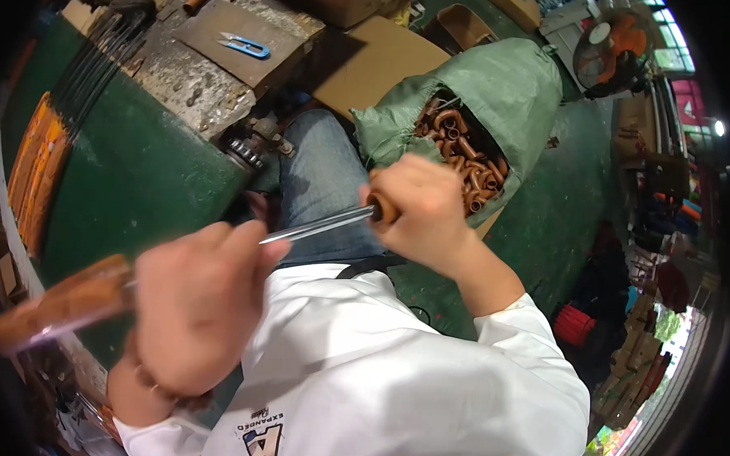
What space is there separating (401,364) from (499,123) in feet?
1.932

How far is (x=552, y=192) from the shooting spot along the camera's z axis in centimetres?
157.5

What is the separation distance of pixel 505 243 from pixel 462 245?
150.5cm

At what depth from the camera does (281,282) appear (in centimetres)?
40.2

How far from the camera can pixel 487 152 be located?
619 millimetres

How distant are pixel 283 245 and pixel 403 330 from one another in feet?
0.687

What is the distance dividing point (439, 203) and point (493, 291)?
180mm

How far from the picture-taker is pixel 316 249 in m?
0.454

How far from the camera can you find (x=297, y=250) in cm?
45.1

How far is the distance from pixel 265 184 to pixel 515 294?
1.063 m

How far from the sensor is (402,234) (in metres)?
0.214

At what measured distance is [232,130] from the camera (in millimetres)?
347

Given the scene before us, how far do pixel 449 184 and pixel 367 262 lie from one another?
0.295 m

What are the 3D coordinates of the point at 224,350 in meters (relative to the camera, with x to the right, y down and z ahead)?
(-0.079, 0.070, 0.113)

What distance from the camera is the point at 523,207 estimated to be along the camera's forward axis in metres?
1.517

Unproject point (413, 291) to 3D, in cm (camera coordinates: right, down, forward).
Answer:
(27.6, 35.5, 136.7)

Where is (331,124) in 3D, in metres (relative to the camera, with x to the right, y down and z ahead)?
(-0.068, -0.218, 0.491)

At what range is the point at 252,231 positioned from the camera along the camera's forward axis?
156 mm
